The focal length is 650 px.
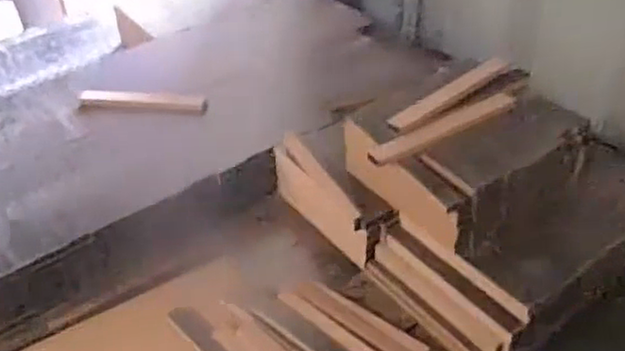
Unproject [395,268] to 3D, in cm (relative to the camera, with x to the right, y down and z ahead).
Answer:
(9.2, 10.5, 71.9)

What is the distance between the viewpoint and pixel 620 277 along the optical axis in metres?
0.673

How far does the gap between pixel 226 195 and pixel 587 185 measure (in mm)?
403

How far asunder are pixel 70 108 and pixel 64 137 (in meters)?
0.069

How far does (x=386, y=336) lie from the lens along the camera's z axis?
0.639m

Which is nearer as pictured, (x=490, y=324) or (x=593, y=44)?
(x=490, y=324)

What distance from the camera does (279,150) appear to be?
80.8 centimetres

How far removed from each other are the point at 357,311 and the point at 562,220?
0.237 metres

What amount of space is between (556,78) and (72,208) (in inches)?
28.96

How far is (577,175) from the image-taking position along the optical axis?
27.14 inches

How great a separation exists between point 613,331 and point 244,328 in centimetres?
38.4

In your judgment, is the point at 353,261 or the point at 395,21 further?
the point at 395,21

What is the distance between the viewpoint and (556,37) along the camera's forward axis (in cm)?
101.5

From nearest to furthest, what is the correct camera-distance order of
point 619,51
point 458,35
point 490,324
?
point 490,324 < point 619,51 < point 458,35

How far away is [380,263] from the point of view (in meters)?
0.733

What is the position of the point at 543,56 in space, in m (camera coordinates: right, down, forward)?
(0.355, -0.180, 1.041)

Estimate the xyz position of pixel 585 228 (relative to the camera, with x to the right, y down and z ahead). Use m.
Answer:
(0.286, 0.058, 0.687)

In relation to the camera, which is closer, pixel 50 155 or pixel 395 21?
pixel 50 155

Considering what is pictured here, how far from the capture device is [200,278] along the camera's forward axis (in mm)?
765

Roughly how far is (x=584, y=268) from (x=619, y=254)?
0.118 feet

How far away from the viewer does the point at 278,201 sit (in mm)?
827

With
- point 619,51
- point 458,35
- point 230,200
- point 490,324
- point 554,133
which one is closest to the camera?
point 490,324

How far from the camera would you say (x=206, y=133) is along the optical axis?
2.728ft
